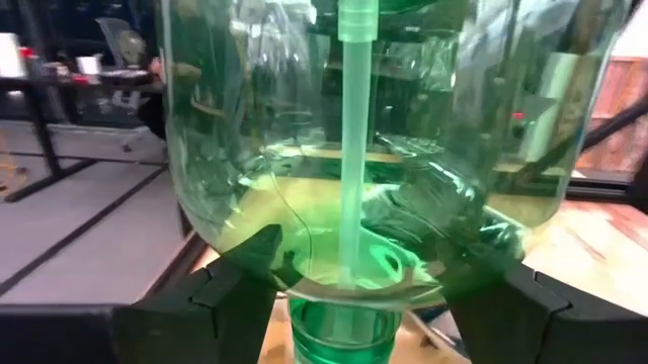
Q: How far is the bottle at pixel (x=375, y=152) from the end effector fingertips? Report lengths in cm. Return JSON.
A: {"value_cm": 5.0}
